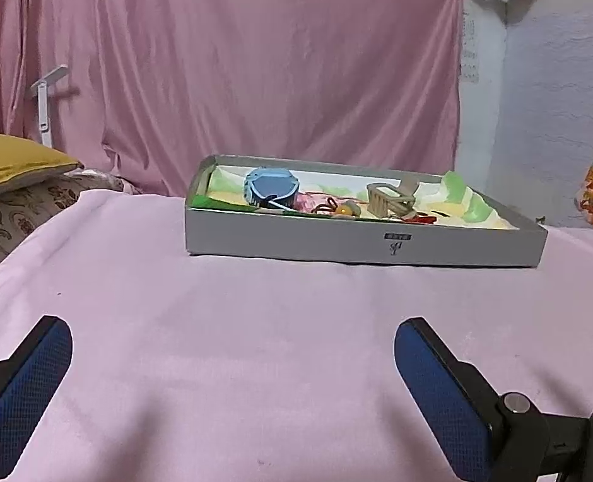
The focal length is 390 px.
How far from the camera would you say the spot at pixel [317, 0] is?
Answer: 110.5 centimetres
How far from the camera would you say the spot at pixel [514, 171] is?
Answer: 128.7 centimetres
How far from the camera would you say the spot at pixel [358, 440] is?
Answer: 15.2 centimetres
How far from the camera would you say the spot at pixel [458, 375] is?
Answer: 8.5 centimetres
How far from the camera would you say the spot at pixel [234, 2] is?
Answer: 109.2 centimetres
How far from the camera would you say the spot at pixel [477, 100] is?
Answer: 132.1 centimetres
